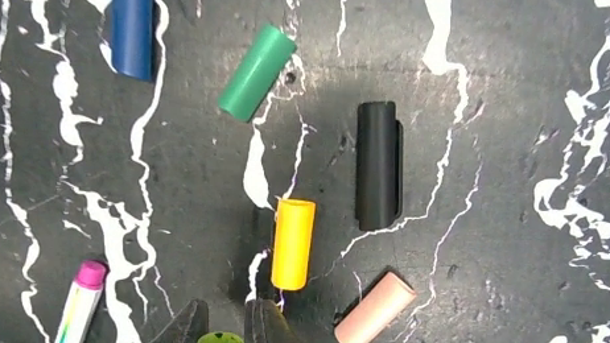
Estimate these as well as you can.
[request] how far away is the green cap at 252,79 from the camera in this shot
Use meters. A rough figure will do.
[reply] The green cap at 252,79 sits about 0.16 m away.
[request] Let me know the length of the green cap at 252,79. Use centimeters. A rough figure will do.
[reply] It comes to about 3 cm.
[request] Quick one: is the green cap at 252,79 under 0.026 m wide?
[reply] Yes.
